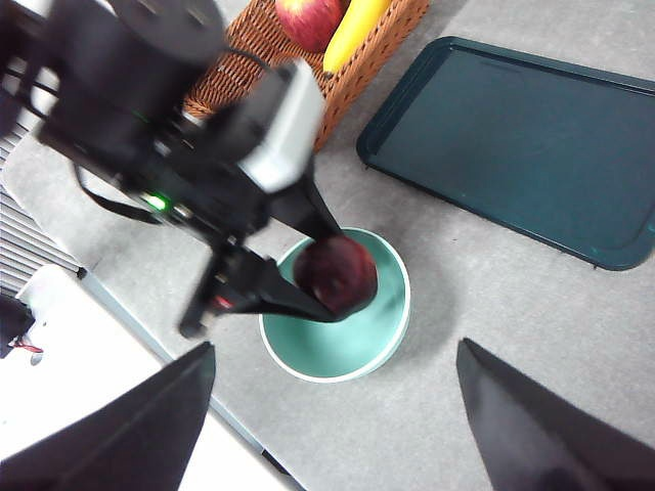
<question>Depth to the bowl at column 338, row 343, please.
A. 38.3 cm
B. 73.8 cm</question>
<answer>A. 38.3 cm</answer>
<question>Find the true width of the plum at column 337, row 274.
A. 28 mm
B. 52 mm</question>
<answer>B. 52 mm</answer>
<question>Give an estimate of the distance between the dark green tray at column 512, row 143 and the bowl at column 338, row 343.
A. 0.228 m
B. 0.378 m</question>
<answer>A. 0.228 m</answer>
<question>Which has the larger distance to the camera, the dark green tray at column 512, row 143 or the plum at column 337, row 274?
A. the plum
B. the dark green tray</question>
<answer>B. the dark green tray</answer>
